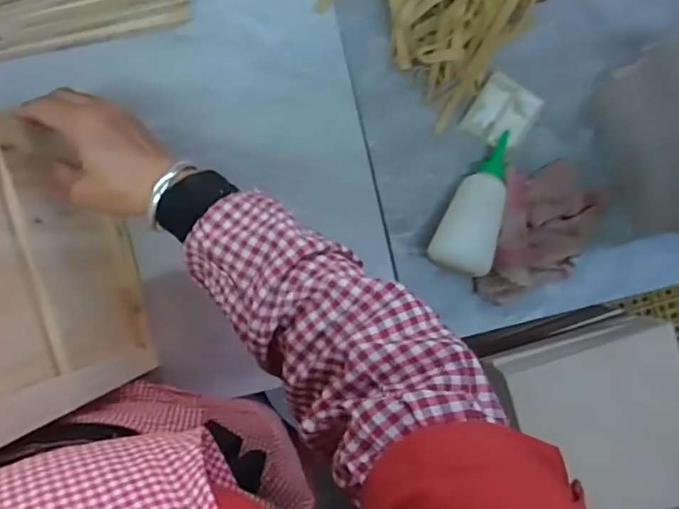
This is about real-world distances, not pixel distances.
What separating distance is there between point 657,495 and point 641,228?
280 millimetres

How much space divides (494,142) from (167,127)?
0.357m

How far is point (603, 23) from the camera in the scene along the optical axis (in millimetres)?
608

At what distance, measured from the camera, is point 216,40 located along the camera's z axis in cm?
57.3

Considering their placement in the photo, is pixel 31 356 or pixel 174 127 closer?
pixel 31 356

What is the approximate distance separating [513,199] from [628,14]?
0.258m

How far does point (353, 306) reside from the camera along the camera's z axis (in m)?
0.326

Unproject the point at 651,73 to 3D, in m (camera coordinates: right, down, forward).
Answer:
(0.288, -0.167, 0.507)

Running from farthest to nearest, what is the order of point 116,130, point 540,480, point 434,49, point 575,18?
point 575,18 → point 434,49 → point 116,130 → point 540,480

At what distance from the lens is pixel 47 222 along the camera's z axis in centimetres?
42.4

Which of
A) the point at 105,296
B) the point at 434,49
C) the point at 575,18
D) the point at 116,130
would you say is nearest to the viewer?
the point at 116,130

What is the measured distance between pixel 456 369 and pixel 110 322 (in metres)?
0.333

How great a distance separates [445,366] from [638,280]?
17.15 inches

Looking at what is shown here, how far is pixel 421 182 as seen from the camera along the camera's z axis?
59.8cm

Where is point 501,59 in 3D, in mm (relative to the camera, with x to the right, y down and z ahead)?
(186, -224, 625)

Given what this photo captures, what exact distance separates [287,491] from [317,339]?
0.466 ft

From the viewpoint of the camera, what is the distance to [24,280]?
0.366m

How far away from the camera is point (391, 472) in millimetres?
242

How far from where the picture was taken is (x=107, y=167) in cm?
39.4

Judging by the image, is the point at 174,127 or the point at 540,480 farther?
the point at 174,127

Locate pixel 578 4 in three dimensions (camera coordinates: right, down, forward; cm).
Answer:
(27.0, -28.3, 61.9)

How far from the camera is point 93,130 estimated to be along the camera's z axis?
0.388 m

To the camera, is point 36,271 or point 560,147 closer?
point 36,271
